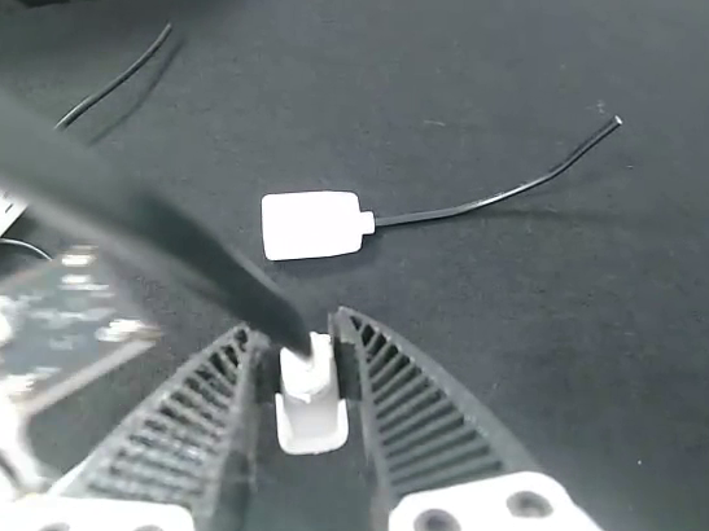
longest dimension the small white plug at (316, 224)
55 mm.

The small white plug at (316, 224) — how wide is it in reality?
32 mm.

